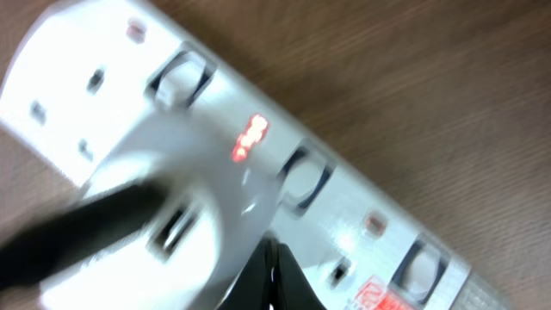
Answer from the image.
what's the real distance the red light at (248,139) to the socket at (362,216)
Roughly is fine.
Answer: About 5 cm apart.
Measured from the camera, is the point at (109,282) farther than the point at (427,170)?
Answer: no
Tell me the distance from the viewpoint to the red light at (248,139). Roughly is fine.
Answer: Depth: 10 cm.
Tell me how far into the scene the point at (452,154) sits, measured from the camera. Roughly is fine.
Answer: Its depth is about 12 cm.
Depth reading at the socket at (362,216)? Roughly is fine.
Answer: That's 10 cm.
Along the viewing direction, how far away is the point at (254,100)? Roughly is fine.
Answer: Close to 10 cm.
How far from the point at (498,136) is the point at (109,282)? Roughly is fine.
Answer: Around 15 cm.
